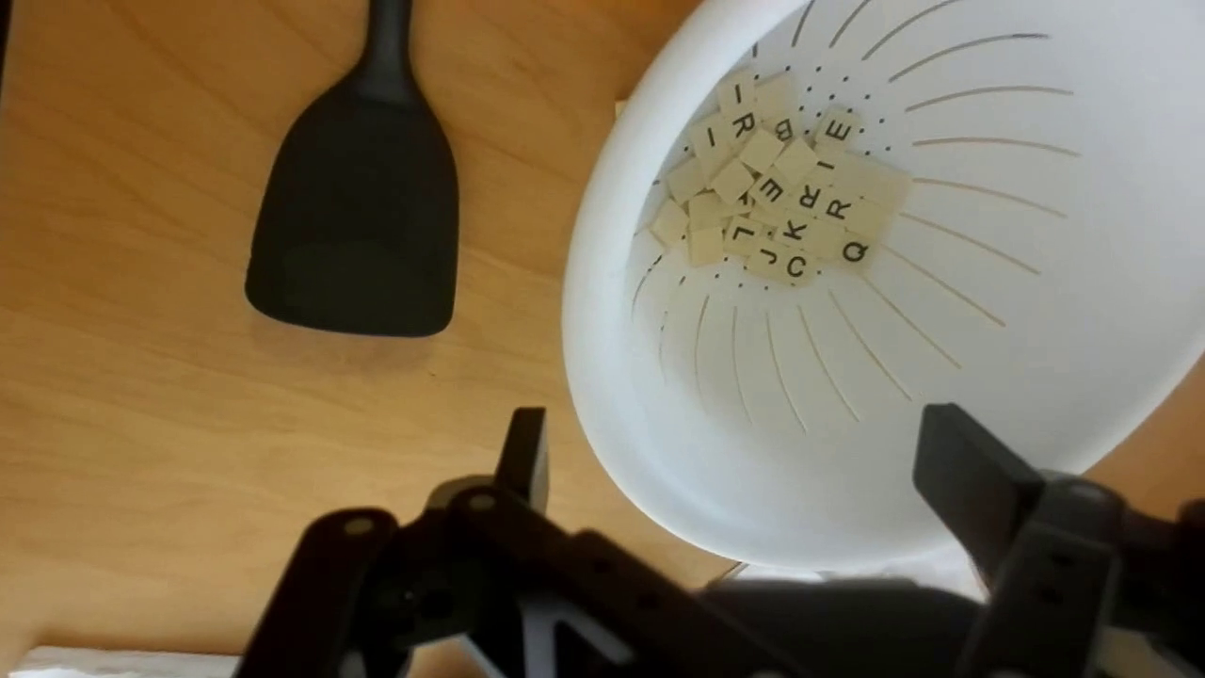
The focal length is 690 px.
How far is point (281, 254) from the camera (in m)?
0.318
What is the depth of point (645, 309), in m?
0.350
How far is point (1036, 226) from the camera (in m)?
0.326
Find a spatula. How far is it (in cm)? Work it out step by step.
Location: (361, 225)
Edges: (275, 160), (455, 172)
Size in the image = √((455 - 275)² + (172 - 160)²) = 180 px
Real size ≈ 8.0 cm
Distance from the camera = focal length · real size / size in the image = 690 · 8.0 / 180 = 30.7 cm
